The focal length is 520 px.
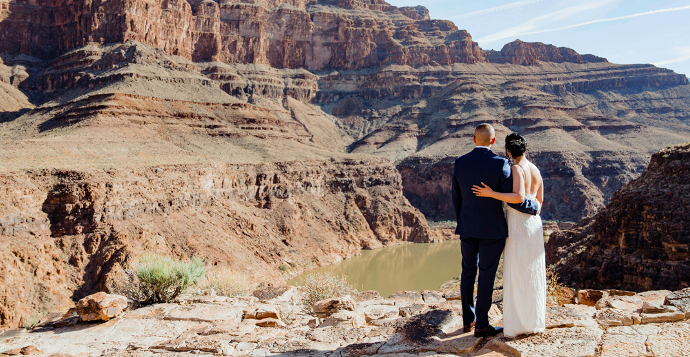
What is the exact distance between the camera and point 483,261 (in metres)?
6.80

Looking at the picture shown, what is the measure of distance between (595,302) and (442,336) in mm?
4608

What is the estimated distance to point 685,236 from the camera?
65.7 feet

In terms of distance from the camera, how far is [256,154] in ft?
183

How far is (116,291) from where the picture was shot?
21.3 meters

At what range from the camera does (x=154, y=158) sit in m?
41.1

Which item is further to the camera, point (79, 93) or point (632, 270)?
point (79, 93)

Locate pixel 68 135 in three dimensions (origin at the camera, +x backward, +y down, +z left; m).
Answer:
(-47.69, -3.90, 25.15)

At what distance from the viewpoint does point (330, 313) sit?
29.1ft

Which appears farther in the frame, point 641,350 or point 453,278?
point 453,278

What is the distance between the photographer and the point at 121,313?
348 inches

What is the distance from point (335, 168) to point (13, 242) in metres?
39.3

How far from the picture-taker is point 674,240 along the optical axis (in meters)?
20.3

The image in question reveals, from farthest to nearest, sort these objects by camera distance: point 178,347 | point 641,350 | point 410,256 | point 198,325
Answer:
1. point 410,256
2. point 198,325
3. point 178,347
4. point 641,350

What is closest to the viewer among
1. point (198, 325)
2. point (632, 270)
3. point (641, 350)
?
point (641, 350)

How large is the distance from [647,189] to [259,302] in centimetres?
1995

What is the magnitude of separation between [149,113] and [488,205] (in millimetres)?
57491

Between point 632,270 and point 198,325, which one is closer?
point 198,325

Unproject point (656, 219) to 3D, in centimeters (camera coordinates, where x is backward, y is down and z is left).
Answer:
(-2145, 168, -1274)

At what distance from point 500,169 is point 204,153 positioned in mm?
47308

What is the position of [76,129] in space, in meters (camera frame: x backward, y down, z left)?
(-51.13, -4.81, 26.21)

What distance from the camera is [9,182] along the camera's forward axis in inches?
1000

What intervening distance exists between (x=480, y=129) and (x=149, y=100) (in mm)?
59953
